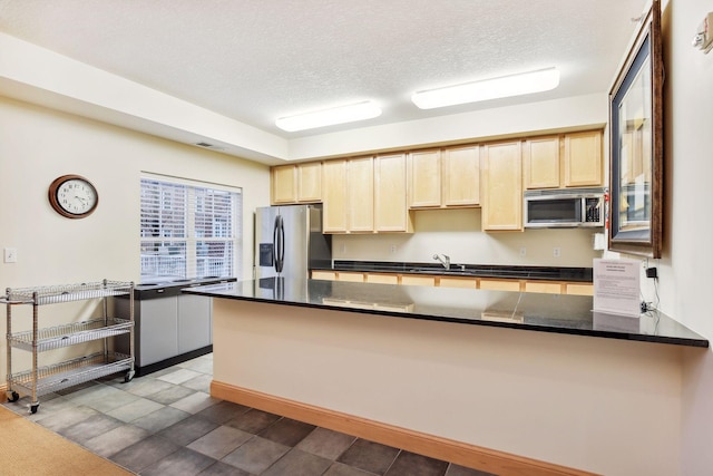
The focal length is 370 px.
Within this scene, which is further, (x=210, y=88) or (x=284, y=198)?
(x=284, y=198)

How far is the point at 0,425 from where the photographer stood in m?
2.38

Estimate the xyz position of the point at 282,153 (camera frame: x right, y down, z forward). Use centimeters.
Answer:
(-101, -115, 500)

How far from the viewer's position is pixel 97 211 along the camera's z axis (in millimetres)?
3389

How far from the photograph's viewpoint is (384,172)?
4688 millimetres

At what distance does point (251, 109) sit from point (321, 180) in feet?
4.73

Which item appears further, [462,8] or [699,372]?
[462,8]

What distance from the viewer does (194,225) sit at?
173 inches

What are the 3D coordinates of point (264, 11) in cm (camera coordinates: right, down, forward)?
(-56, -137, 223)

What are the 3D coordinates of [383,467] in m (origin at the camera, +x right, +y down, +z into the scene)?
(0.14, 1.22, 1.95)

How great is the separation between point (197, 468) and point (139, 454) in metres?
0.40

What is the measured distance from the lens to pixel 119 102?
313cm

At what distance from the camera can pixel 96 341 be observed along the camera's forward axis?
3.42m

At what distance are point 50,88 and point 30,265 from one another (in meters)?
1.40

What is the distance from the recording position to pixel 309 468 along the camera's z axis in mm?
1952

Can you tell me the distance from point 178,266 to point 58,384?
5.51 feet

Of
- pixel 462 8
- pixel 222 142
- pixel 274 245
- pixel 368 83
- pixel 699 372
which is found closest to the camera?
pixel 699 372

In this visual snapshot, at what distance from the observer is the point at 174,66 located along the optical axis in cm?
293

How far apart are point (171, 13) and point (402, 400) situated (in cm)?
270

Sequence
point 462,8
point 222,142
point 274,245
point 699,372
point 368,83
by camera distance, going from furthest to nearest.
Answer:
point 274,245, point 222,142, point 368,83, point 462,8, point 699,372

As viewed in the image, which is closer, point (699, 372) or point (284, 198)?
point (699, 372)

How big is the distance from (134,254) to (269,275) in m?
1.69

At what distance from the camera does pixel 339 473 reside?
6.27 ft
